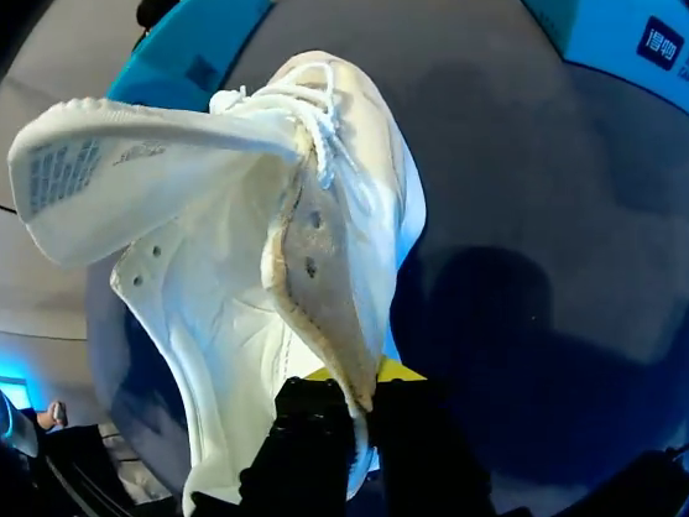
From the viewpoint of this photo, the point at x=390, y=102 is 17.3 cm away.
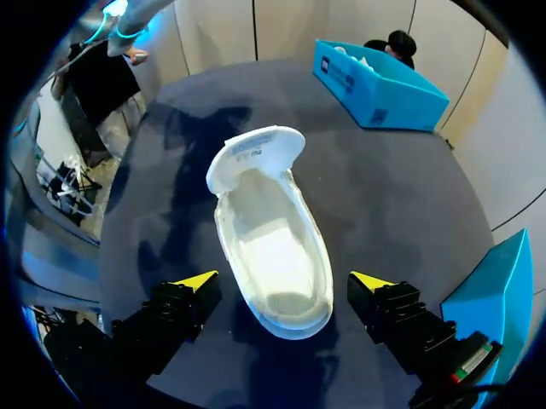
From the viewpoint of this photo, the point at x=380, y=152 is 33.1 cm away.
